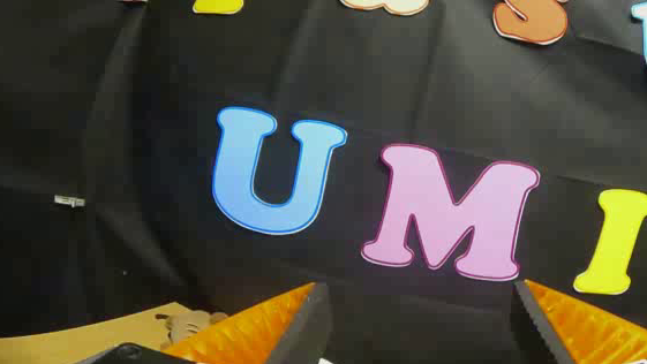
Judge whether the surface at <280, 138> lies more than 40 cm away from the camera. yes
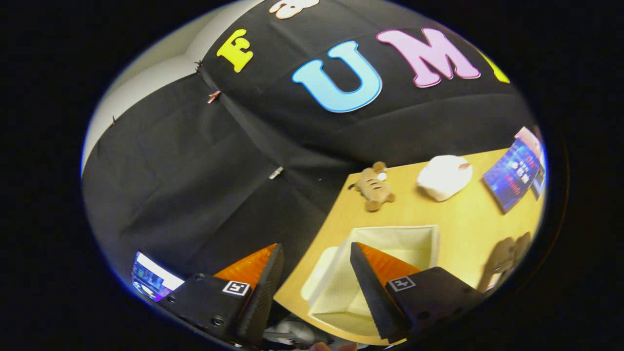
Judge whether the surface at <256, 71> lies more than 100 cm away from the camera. no
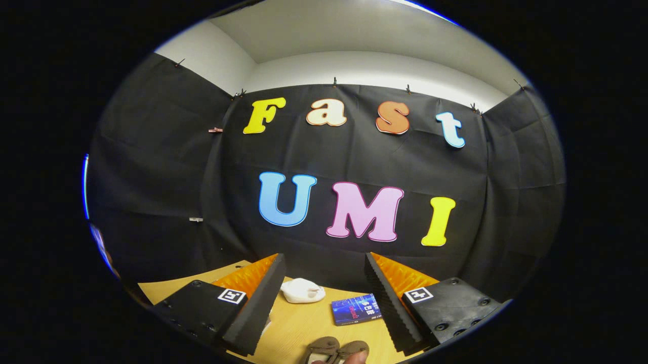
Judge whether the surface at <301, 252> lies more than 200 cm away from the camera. no
